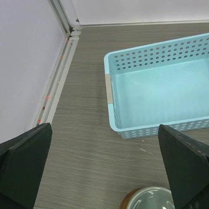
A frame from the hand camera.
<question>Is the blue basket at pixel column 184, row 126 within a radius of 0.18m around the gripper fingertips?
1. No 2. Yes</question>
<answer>1</answer>
